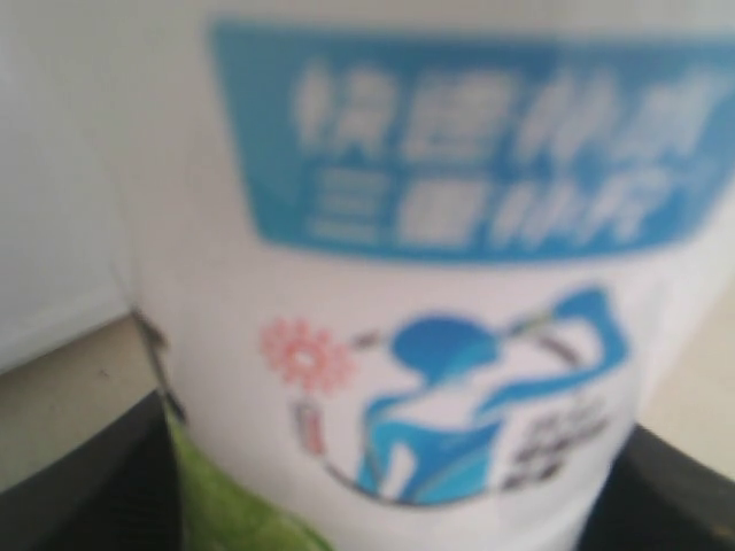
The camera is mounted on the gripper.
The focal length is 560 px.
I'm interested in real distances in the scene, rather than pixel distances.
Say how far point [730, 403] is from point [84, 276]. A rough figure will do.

25 cm

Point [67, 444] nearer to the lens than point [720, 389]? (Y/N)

Y

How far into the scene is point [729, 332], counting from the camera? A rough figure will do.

26 cm

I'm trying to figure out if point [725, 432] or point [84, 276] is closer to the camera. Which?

point [84, 276]

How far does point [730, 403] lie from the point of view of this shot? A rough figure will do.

23 cm

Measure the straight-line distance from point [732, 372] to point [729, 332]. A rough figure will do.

3 cm

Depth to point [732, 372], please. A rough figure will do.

24 cm

